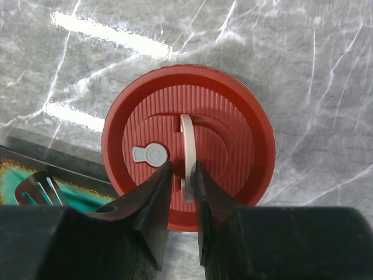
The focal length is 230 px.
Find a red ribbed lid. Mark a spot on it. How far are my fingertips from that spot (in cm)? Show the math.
Where the fingertips would meet: pixel (182, 167), depth: about 14.9 cm
Red ribbed lid: pixel (233, 117), depth: about 15.0 cm
Forward = object depth - fingertip depth = 15.0 - 14.9 = 0.1 cm
Right of the fingertips: about 3.3 cm
Down from the fingertips: about -3.3 cm
Distance = sqrt(forward^2 + right^2 + down^2) = sqrt(0.1^2 + 3.3^2 + (-3.3)^2) = 4.7 cm
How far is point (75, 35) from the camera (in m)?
0.201
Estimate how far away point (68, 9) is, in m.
0.196
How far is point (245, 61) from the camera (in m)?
0.188
